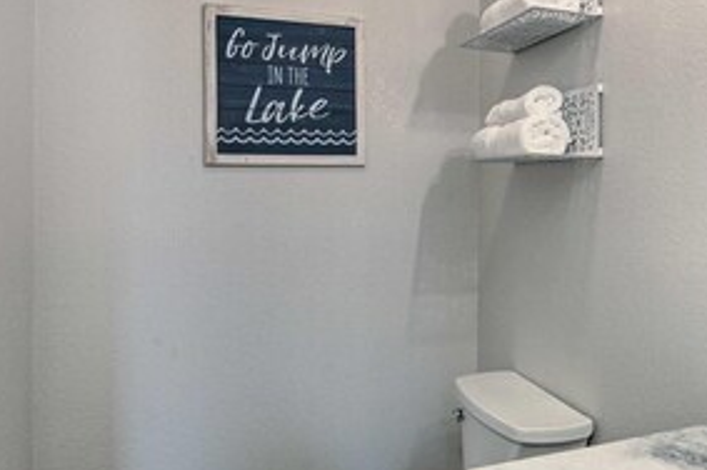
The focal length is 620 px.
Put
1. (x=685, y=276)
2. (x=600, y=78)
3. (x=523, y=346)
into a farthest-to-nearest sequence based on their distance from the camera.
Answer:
(x=523, y=346) → (x=600, y=78) → (x=685, y=276)

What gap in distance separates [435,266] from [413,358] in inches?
12.0

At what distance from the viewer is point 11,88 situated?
157 cm

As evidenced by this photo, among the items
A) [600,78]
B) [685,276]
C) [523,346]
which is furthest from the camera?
[523,346]

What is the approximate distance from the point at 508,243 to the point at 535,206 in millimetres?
195

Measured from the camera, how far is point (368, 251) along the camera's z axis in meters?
1.99

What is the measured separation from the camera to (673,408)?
1150 mm

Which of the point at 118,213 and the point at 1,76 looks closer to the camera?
the point at 1,76

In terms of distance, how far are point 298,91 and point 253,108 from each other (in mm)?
140

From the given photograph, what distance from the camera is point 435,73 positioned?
2.00 meters

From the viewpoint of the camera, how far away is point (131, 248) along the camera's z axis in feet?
6.12

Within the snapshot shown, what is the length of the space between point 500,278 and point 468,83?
0.66 meters

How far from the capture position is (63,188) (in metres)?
1.82

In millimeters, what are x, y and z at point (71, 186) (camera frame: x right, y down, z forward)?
(-704, -138, 1822)

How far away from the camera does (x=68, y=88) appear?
1.81 meters

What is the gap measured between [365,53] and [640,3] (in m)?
0.93

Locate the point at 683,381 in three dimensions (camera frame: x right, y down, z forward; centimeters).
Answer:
(65, 29, 112)

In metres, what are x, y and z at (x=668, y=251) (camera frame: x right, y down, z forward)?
(0.64, 0.03, 1.16)

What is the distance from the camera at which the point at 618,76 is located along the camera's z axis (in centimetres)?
129

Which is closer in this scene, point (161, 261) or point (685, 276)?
point (685, 276)

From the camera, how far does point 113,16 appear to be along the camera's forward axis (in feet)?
5.96

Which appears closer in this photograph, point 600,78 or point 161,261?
point 600,78

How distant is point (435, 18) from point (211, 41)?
0.69 metres
